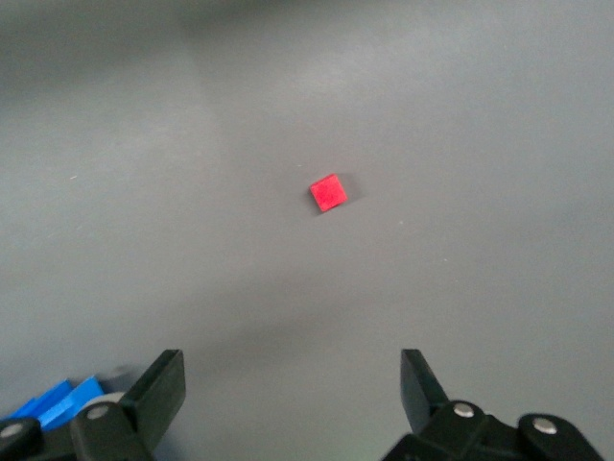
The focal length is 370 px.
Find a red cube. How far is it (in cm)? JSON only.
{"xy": [329, 194], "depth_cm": 50.6}
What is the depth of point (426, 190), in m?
0.51
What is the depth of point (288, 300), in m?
0.55
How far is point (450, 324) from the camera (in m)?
0.56
